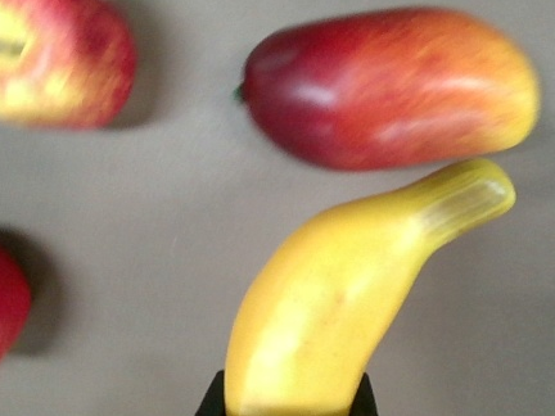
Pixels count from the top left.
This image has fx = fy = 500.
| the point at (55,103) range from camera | 21.2 cm |
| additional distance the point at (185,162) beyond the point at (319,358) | 14.6 cm |
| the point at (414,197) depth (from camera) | 13.0 cm |
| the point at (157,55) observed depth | 26.0 cm |
